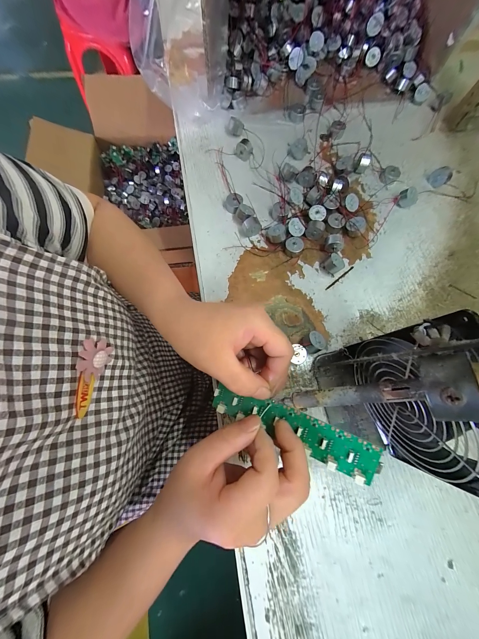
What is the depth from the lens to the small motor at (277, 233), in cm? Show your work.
Edges: (276, 223), (276, 244)
True size across the view: about 2.9 cm
Apparent size = 244 - 223 = 21 px
Focal length: about 220 px
Distance = focal length * true size / apparent size = 220 * 2.9 / 21 = 30.4 cm
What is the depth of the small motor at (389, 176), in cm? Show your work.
Edges: (379, 175), (400, 175)
True size across the view: about 3.1 cm
Apparent size = 400 - 379 = 21 px
Distance = focal length * true size / apparent size = 220 * 3.1 / 21 = 32.5 cm
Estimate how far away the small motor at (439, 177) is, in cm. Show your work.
Edges: (429, 184), (451, 169)
True size across the view: about 4.0 cm
Apparent size = sqrt((451 - 429)^2 + (184 - 169)^2) = 27 px
Distance = focal length * true size / apparent size = 220 * 4.0 / 27 = 32.6 cm
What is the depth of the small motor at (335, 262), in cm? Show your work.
Edges: (325, 271), (341, 257)
True size across the view: about 2.8 cm
Apparent size = sqrt((341 - 325)^2 + (271 - 257)^2) = 21 px
Distance = focal length * true size / apparent size = 220 * 2.8 / 21 = 29.3 cm
